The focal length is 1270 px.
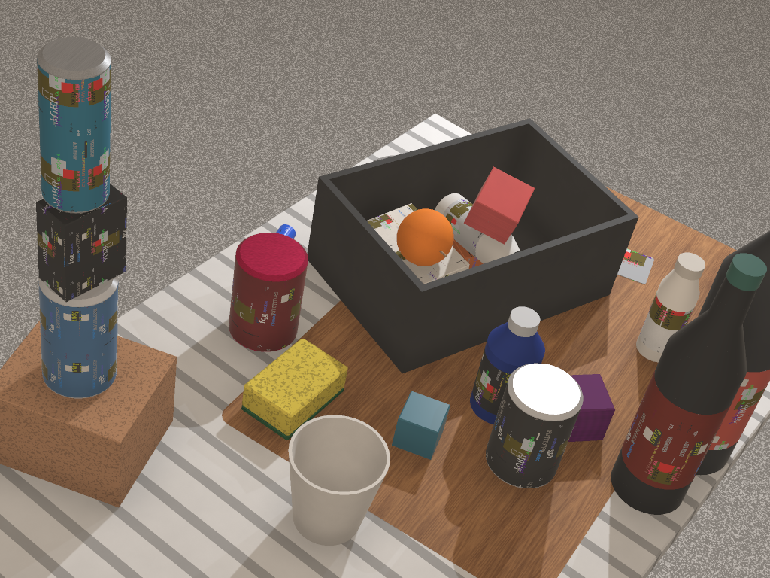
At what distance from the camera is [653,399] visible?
46.64 inches

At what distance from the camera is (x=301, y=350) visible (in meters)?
1.298

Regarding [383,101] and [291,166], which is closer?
[291,166]

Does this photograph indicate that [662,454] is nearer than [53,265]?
No

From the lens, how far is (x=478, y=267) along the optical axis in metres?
1.309

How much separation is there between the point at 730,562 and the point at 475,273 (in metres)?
1.349

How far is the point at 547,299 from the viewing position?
55.94 inches

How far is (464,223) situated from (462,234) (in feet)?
0.121

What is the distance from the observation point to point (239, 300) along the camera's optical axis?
1.302 m

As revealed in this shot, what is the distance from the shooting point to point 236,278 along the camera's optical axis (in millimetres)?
1292

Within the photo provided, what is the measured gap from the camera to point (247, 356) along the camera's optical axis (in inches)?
52.43

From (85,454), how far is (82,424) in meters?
0.035

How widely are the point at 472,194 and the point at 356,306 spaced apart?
0.816 feet

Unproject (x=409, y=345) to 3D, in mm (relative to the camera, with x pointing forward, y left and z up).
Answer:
(1320, -25, -59)

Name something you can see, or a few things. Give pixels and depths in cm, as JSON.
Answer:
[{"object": "can", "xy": [79, 340], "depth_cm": 107.8}, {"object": "box", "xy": [89, 428], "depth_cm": 110.9}]

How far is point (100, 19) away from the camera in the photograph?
135.38 inches

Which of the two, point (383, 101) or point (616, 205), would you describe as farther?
point (383, 101)

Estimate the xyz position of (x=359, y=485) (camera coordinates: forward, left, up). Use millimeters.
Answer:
(1191, 24, -184)
